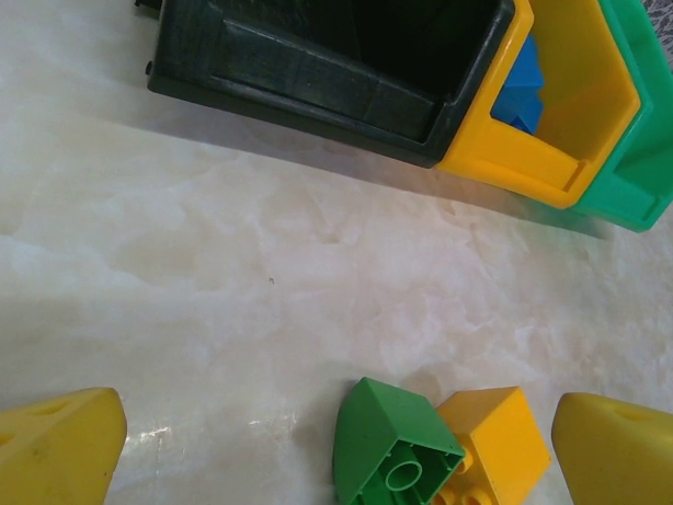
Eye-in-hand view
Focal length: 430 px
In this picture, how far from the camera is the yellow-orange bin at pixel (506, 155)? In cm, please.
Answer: Measured from the camera, the yellow-orange bin at pixel (506, 155) is 20.6 centimeters away.
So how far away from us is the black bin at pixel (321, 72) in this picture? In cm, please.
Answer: The distance between the lens and the black bin at pixel (321, 72) is 14.4 centimeters.
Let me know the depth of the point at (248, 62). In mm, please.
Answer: The point at (248, 62) lies at roughly 130 millimeters from the camera.
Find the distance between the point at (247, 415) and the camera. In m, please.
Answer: The z-distance from the camera to the point at (247, 415) is 0.135 meters.
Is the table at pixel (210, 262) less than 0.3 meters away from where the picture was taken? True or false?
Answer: true
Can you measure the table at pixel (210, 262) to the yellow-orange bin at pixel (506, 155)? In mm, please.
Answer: Straight-line distance, the table at pixel (210, 262) to the yellow-orange bin at pixel (506, 155): 147 millimeters.
